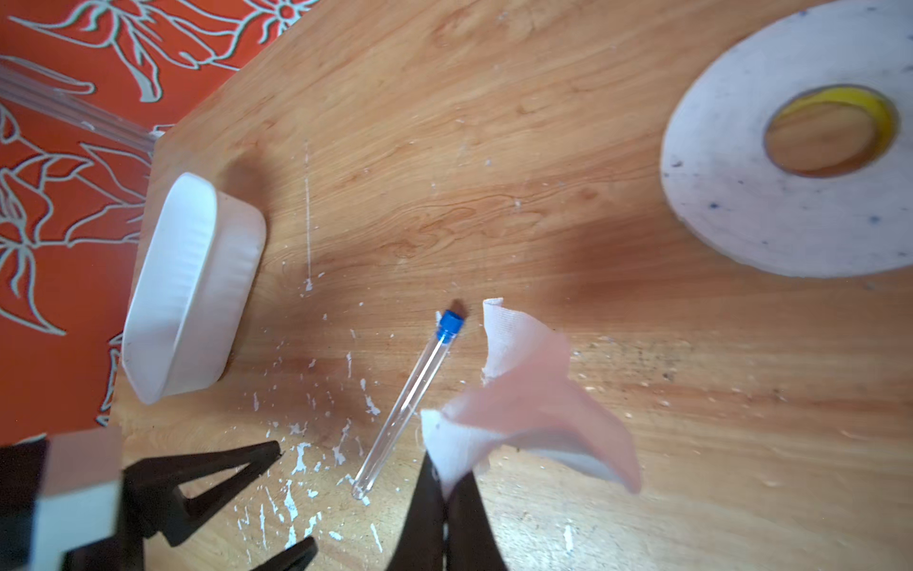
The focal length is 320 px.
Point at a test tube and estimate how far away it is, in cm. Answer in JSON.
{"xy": [451, 322], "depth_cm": 26.5}
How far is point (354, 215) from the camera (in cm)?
36.2
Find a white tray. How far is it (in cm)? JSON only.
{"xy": [185, 358], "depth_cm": 39.7}
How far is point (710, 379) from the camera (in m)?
0.177
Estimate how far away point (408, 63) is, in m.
0.353
